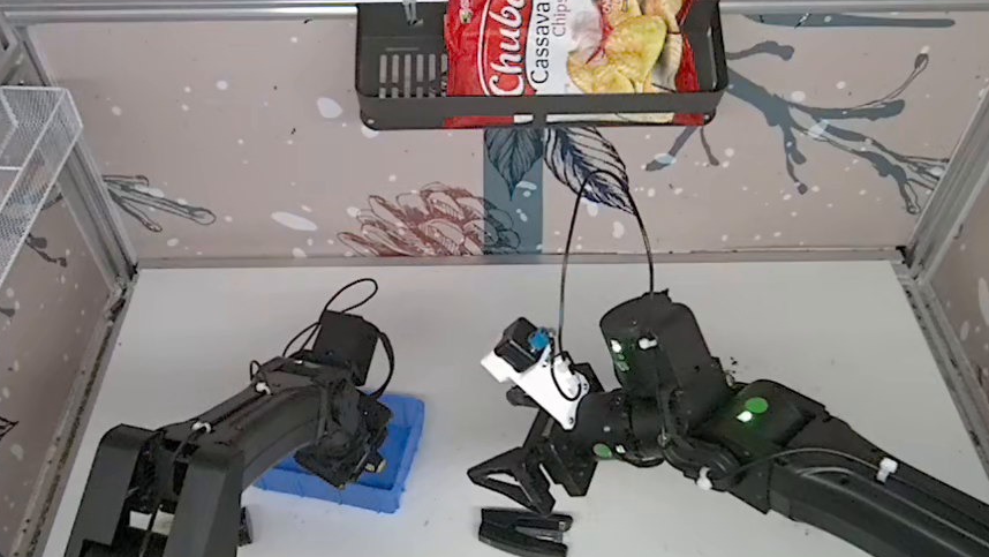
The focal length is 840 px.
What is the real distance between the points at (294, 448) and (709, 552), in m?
0.51
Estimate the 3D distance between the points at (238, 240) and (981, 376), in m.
1.07
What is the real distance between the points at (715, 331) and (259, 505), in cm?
63.6
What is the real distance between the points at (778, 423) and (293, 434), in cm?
37.1
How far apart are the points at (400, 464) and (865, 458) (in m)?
0.55
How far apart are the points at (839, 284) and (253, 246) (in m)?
0.87
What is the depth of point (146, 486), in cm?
56.3
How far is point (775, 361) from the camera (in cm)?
110.9
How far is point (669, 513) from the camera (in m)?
0.96
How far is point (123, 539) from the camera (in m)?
0.54
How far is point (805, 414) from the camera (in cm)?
58.7
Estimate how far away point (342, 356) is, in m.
0.81
